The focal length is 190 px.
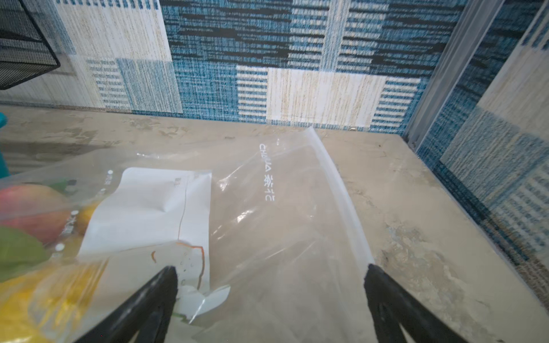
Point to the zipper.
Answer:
(342, 193)

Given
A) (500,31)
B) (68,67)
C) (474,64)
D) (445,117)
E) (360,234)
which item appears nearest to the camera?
(360,234)

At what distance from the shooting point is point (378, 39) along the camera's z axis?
0.373m

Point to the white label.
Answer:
(142, 208)

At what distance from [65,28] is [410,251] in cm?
71.1

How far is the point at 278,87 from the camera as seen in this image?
1.440ft

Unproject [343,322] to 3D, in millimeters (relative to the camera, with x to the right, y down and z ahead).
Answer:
(64, 129, 173)

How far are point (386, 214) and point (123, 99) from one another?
602mm

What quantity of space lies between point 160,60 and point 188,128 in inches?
6.16

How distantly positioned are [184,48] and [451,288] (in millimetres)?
550

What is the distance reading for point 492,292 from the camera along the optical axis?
0.198 m

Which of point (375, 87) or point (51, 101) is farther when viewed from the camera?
point (51, 101)

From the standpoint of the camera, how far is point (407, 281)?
0.202 metres

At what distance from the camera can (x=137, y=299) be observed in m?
0.071

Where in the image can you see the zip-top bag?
(267, 213)

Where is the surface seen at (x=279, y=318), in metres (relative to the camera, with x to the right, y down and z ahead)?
(0.007, 0.125, 0.173)

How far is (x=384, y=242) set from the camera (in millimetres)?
235

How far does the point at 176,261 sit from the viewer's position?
19.2 cm

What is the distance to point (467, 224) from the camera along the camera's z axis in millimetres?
262
